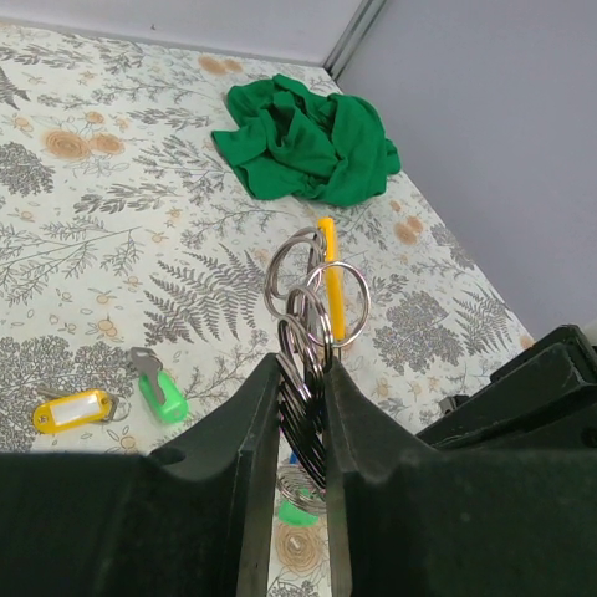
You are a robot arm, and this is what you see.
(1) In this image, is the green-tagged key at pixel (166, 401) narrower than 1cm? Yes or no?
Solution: no
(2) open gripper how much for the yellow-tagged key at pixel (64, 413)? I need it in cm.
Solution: Maybe 2.1cm.
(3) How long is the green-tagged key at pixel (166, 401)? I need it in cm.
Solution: I'd say 6.7cm.
